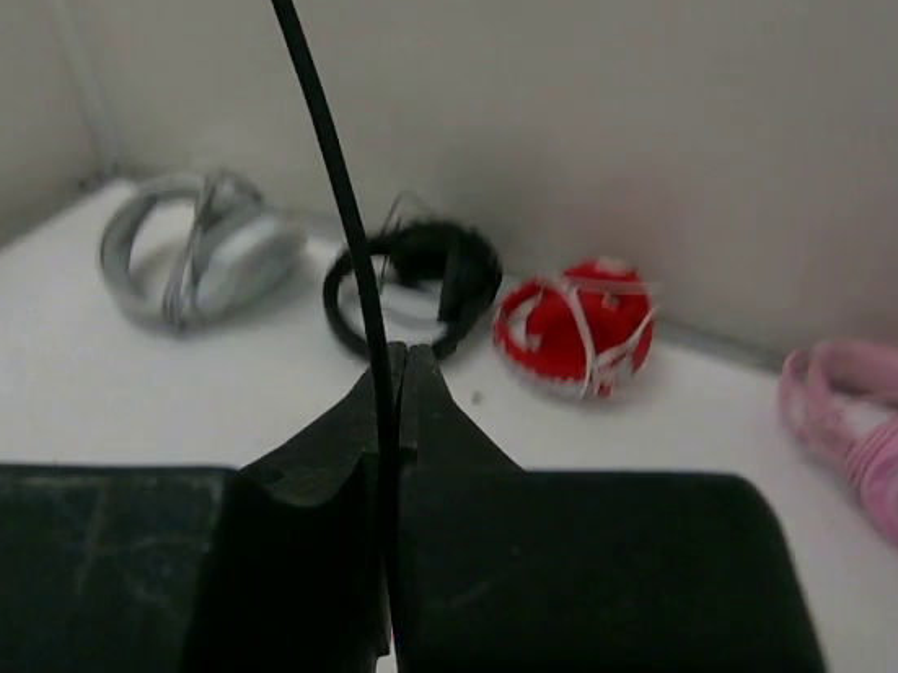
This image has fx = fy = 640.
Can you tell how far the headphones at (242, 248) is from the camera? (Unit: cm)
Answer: 59.5 cm
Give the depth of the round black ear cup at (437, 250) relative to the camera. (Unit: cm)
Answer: 64.2 cm
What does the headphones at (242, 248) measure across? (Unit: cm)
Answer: 17.6 cm
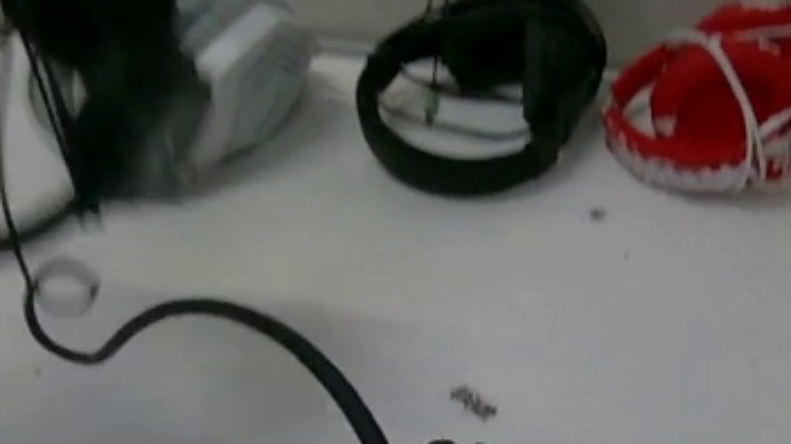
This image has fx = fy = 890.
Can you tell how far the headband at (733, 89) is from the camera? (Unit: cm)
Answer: 53.2 cm
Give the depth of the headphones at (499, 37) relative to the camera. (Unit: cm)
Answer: 62.7 cm
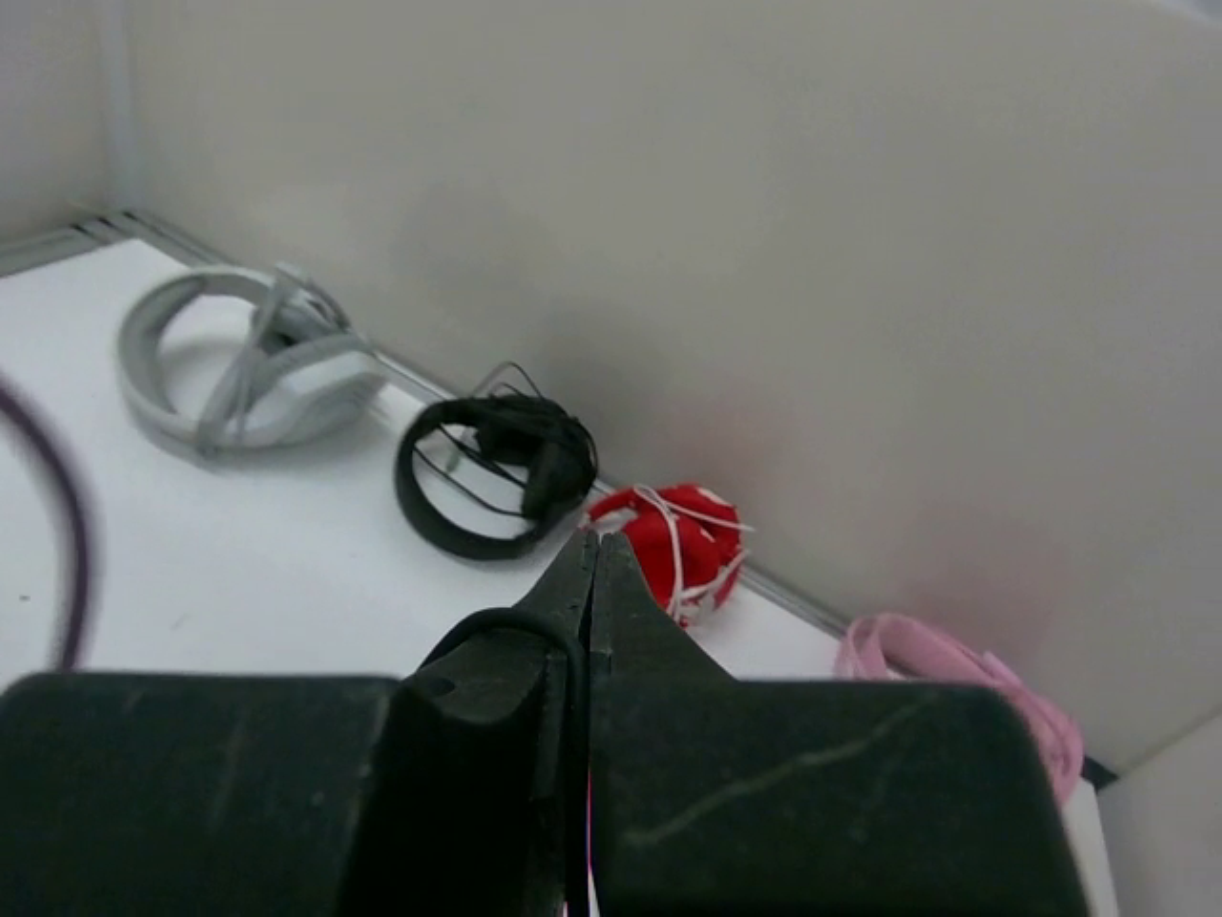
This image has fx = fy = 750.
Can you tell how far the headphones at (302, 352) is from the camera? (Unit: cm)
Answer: 58.8 cm
